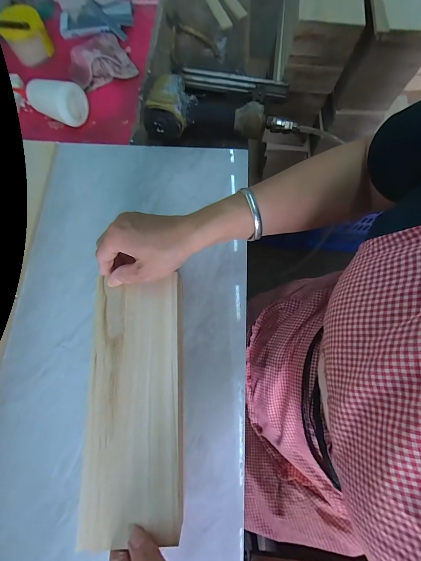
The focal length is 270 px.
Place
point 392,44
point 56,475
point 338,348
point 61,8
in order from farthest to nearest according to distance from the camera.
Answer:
point 61,8
point 392,44
point 56,475
point 338,348

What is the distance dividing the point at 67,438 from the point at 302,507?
338mm

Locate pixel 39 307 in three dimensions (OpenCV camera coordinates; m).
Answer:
(-0.243, 0.039, 0.376)

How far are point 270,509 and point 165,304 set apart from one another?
34.6 centimetres

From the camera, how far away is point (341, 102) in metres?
0.525

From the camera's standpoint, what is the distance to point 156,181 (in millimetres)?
438

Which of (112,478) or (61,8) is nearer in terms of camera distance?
(112,478)

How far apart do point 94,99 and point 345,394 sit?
61.7 cm

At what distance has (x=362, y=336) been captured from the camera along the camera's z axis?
185 millimetres

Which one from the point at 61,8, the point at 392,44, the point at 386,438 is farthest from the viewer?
the point at 61,8

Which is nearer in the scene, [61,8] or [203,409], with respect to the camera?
[203,409]

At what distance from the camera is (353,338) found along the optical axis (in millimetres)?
191

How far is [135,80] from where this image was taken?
52.0 cm

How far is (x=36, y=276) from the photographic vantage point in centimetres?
38.0

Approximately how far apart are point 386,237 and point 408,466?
0.462ft

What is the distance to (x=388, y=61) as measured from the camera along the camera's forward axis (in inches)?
17.46

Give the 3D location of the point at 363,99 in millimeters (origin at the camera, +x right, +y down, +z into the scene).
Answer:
(294, -349, 513)

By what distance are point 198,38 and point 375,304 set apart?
25.45 inches

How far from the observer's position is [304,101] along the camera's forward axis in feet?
1.746

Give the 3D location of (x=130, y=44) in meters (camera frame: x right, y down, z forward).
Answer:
(-0.163, -0.482, 0.539)

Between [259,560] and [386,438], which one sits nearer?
[386,438]

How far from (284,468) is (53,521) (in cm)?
30.9

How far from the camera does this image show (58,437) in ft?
1.131
